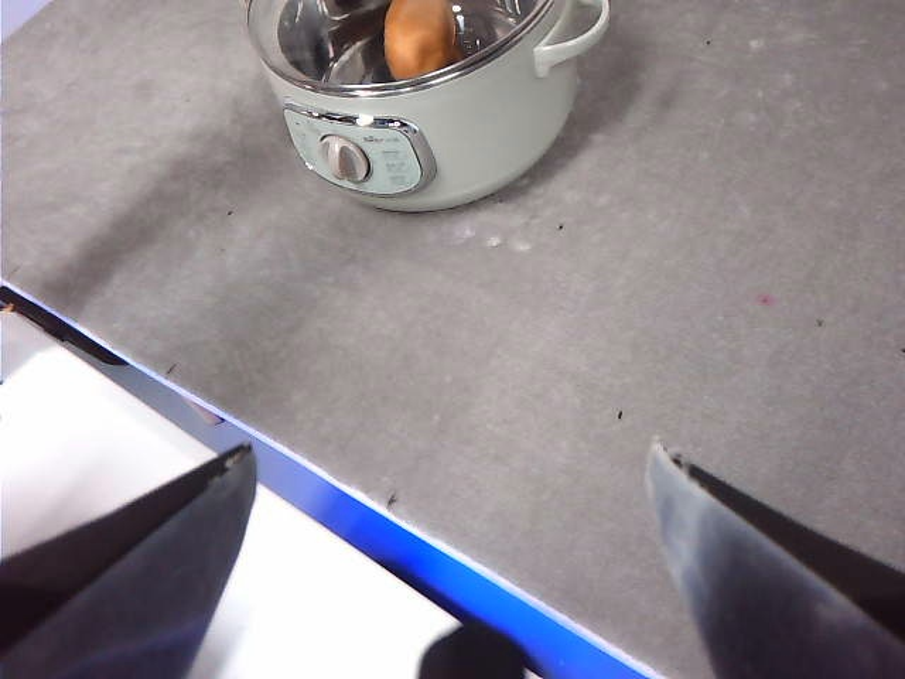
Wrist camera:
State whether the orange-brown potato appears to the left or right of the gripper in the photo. left
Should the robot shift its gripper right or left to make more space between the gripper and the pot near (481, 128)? left
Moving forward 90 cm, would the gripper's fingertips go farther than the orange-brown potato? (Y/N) Y
